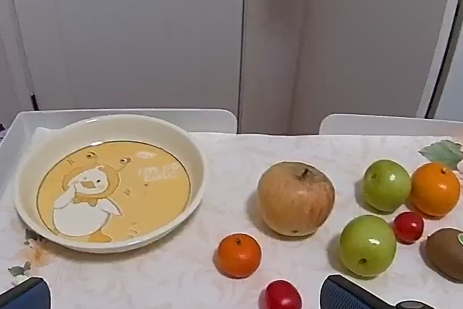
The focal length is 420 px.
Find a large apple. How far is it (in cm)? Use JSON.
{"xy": [295, 197], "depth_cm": 35.5}
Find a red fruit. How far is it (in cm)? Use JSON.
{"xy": [281, 299], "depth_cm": 31.9}
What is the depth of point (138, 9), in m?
1.246
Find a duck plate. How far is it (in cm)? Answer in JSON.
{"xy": [110, 183], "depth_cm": 44.6}
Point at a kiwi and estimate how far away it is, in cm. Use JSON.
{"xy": [454, 252], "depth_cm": 33.1}
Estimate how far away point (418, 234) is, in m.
0.370
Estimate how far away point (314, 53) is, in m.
1.130
